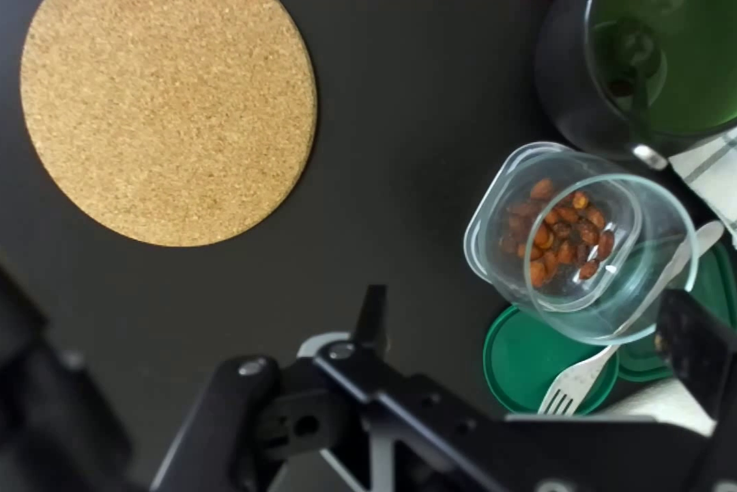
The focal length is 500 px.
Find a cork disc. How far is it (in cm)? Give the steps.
Location: (169, 123)
Endpoints: (24, 123), (315, 123)
Size in pixels = 315 - 24 = 291 px
Real size ≈ 18.7 cm
Distance from the camera = focal length * real size / size in pixels = 500 * 18.7 / 291 = 32.1 cm
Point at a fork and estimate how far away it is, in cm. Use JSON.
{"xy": [578, 379], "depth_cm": 33.6}
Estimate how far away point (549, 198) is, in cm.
29.3
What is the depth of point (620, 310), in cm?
29.5
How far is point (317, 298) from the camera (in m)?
0.343
